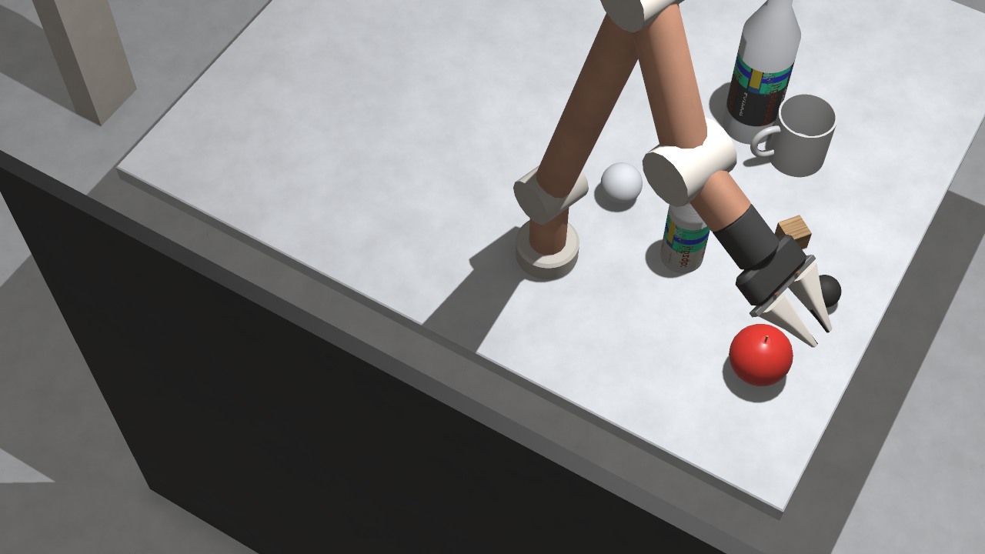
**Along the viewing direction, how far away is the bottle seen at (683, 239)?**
1.74 m

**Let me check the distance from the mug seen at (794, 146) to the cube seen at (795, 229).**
0.12 m

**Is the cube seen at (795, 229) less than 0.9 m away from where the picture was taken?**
no

